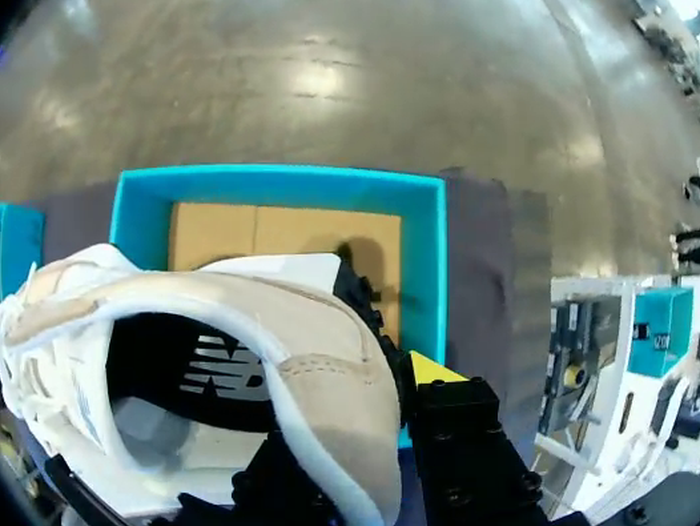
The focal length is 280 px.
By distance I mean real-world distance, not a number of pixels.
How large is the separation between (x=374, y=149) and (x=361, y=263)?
98.1 cm

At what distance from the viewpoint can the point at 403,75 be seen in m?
1.263

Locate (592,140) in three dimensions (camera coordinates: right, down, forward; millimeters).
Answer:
(1924, -988, 1457)

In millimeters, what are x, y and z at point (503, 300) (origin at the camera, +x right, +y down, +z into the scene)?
(264, 68, 431)

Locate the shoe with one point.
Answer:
[210, 321]

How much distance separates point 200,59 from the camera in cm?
111.6

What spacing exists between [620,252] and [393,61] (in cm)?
221.8

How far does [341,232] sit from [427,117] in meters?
1.190

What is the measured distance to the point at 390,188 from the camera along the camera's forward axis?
11.57 inches

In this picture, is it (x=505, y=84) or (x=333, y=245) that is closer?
(x=333, y=245)

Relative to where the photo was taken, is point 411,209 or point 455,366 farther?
point 455,366

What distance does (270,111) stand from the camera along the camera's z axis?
1.167m

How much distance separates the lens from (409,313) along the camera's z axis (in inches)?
14.24

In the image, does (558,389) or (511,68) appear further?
(511,68)

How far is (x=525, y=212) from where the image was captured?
0.447m

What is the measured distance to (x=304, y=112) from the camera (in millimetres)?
1187

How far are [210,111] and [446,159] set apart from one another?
122.2 centimetres

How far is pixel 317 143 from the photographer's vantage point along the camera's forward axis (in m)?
1.191
